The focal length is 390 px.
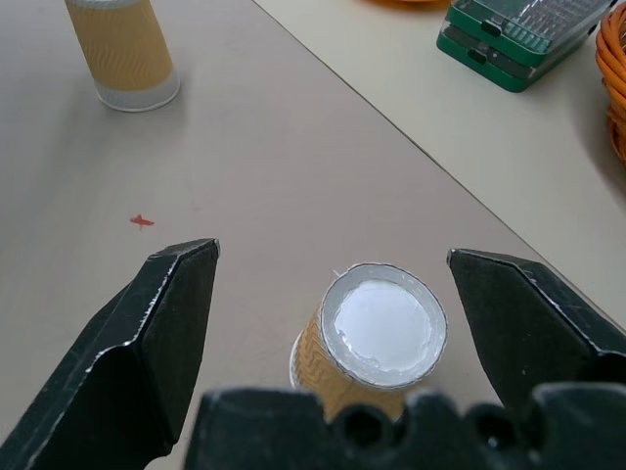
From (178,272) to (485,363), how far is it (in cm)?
6.9

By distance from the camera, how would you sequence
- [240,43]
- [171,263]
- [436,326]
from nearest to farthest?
[171,263] → [436,326] → [240,43]

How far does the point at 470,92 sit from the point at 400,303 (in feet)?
0.950

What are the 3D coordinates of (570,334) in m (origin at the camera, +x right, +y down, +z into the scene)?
(0.042, 0.016, 0.061)

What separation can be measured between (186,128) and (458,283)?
0.275m

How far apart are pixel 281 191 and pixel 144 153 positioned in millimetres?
112

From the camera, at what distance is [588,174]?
31.7cm

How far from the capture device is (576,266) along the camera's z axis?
26.6 cm

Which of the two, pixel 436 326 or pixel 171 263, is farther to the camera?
pixel 436 326

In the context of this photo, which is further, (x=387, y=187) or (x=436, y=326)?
(x=387, y=187)

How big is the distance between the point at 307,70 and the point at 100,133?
19.8 cm

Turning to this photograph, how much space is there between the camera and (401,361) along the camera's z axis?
0.147 metres

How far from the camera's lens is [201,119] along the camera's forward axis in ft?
1.060

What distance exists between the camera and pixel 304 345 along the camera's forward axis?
18.4 cm

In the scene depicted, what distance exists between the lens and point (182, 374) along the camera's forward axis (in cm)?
7.1

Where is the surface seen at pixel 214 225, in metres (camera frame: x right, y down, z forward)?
(-0.064, -0.006, 0.264)

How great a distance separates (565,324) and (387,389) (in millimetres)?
91

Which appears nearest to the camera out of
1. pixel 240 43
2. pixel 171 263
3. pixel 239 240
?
pixel 171 263

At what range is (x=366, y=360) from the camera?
0.478 ft

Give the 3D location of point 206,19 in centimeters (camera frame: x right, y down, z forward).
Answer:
(-11.0, -23.4, 41.7)

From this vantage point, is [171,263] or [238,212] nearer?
[171,263]

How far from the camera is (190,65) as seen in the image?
36.5 centimetres

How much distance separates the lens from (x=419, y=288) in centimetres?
16.4
